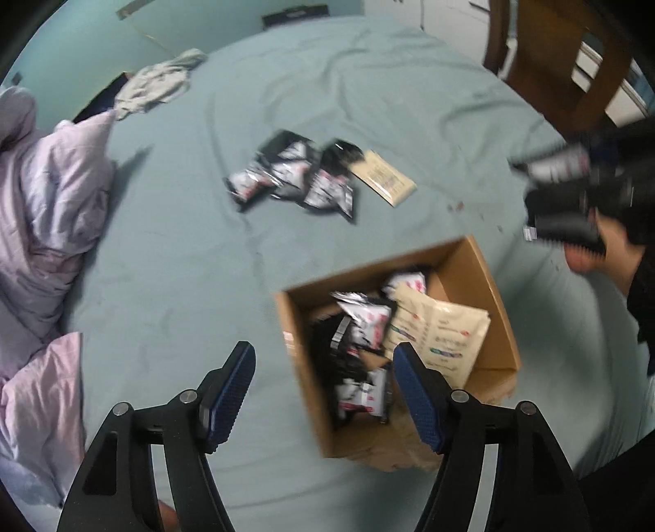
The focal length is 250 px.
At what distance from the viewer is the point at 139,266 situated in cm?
29.0

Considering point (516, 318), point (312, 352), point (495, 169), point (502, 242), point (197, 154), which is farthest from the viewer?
point (197, 154)

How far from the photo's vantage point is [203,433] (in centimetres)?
6.0

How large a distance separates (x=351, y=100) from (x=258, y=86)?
20.9 cm

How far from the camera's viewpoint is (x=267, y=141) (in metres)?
0.308

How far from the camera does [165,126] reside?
398 mm

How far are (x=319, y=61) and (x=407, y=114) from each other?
27.9 cm

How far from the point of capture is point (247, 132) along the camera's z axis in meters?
0.345

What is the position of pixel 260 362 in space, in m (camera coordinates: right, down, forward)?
(-0.066, 0.085, 0.243)

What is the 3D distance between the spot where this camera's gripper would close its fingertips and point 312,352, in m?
0.086

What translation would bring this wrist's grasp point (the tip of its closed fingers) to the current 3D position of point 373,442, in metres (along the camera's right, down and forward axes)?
(0.036, 0.085, 0.025)

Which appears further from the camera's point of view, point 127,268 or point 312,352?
point 127,268

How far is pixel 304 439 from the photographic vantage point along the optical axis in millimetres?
216

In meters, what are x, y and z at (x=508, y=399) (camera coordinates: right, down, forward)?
(0.209, 0.137, 0.207)

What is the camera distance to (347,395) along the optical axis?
8.09 inches

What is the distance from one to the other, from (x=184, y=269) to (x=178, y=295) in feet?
0.111

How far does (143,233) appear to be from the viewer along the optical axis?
0.307 meters

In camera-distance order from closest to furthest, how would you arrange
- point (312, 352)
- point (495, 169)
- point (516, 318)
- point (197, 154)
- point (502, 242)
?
point (312, 352)
point (516, 318)
point (502, 242)
point (495, 169)
point (197, 154)

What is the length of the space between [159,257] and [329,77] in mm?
445

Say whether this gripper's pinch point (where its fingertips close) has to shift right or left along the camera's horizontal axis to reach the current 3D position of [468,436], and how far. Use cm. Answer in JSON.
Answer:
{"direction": "right", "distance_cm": 4.2}

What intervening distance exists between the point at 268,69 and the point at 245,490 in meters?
0.753

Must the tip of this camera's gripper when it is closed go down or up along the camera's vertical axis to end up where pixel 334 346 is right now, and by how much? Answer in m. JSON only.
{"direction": "down", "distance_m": 0.021}

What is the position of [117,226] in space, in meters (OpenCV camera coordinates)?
(-0.359, -0.091, 0.321)

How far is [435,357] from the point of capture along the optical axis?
0.193 meters

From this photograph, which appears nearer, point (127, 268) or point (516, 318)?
point (516, 318)
